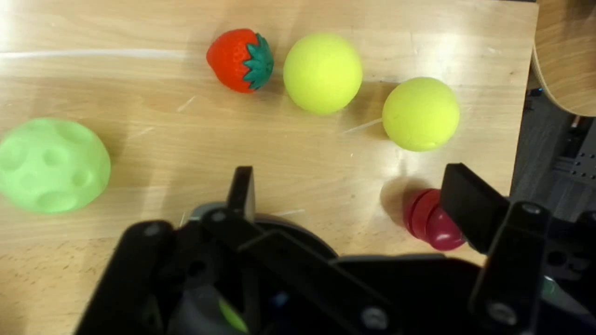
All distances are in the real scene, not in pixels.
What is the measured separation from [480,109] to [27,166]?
356 millimetres

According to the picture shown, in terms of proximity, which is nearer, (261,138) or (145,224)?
(145,224)

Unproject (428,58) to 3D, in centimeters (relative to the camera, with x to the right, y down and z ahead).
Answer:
(11.7, -9.9, 30.6)

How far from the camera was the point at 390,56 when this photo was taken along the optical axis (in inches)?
11.83

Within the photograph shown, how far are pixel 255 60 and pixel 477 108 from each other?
0.712 ft

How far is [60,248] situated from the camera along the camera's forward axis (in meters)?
0.28

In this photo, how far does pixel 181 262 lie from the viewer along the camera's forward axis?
10.6 cm

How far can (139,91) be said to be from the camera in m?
0.27

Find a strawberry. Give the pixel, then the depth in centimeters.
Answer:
(233, 59), 22.9 centimeters

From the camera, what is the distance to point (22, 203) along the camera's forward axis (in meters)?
0.21

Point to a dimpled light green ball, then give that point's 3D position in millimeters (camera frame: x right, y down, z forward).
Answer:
[53,165], at (-145, -2, 204)

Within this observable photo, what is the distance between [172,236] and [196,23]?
221 mm

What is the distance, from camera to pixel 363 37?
0.967 ft

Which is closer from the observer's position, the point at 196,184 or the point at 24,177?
the point at 24,177

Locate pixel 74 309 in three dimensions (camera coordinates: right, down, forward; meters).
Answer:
(-0.187, 0.118, 0.287)

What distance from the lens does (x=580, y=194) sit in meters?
1.42

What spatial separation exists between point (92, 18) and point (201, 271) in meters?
0.24

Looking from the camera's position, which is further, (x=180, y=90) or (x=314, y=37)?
(x=180, y=90)

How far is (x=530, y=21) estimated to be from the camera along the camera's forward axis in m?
0.32
